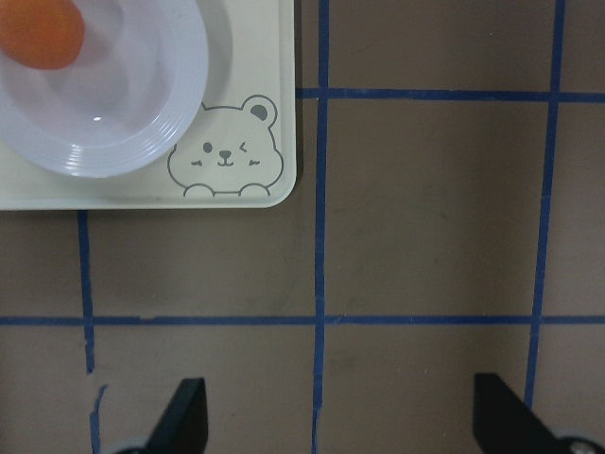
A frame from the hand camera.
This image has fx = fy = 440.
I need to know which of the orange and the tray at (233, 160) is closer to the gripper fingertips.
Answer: The tray
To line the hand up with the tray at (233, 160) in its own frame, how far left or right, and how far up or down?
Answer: 8.4 cm to the left, 9.3 cm up
